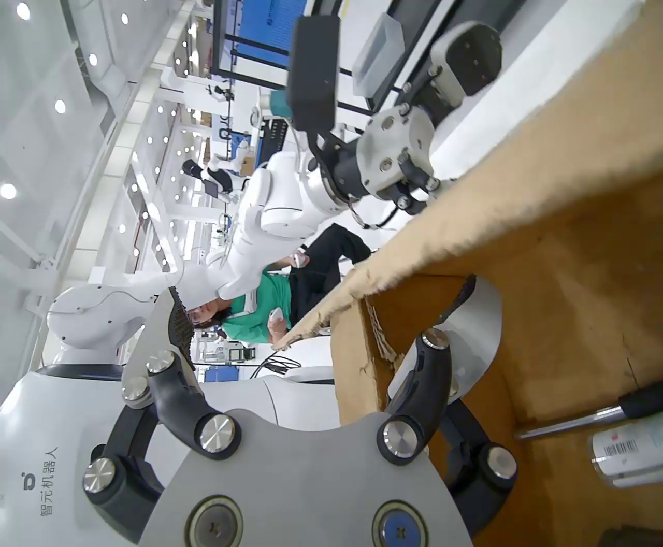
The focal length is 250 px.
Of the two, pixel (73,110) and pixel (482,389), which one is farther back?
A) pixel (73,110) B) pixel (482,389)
A
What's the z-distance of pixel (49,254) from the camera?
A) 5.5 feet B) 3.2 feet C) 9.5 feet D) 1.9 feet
C
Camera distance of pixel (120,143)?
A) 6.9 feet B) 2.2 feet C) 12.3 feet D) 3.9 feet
C
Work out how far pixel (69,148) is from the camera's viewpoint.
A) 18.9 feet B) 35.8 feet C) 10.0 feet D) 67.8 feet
C
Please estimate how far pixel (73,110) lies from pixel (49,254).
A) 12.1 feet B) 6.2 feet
B
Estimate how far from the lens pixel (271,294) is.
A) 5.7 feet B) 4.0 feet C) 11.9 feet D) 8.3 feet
B
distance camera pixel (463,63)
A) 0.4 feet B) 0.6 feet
B
